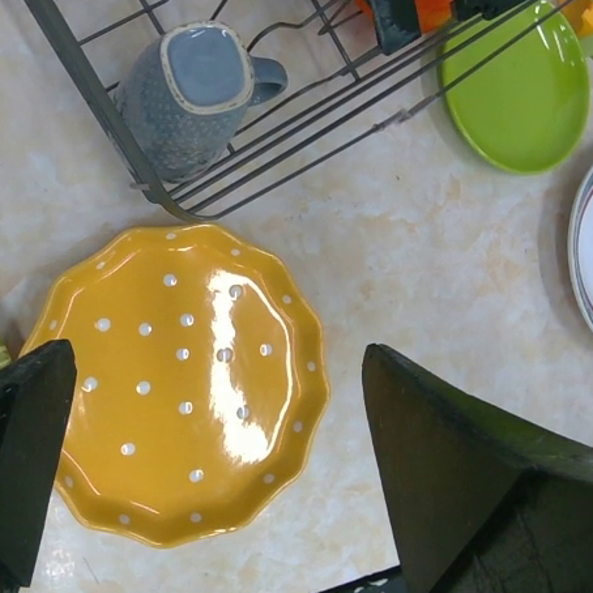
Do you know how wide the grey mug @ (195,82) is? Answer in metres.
0.069m
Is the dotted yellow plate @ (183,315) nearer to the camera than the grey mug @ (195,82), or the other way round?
The grey mug
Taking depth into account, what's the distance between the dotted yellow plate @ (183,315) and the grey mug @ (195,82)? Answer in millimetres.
151mm
